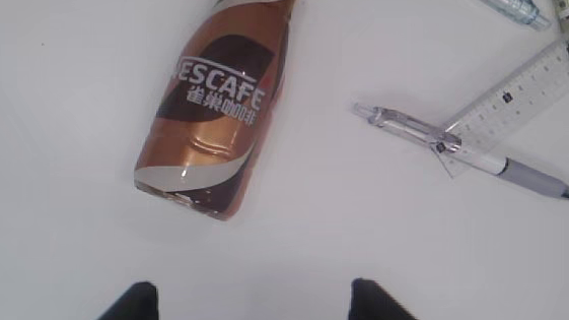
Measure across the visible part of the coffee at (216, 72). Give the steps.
Physical span: about 5.3 cm
Edges: (179, 59), (278, 95)
Span in pixels = sqrt((278 - 179)^2 + (95 - 59)^2) = 105 px
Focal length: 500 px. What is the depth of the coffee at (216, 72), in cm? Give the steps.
Depth = focal length * physical span / span in pixels = 500 * 5.3 / 105 = 25.2 cm
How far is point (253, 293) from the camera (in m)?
0.295
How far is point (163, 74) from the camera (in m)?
0.292
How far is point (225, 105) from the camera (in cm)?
23.7
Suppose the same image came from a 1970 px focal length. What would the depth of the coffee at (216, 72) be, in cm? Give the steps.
Depth = focal length * physical span / span in pixels = 1970 * 5.3 / 105 = 99.4 cm
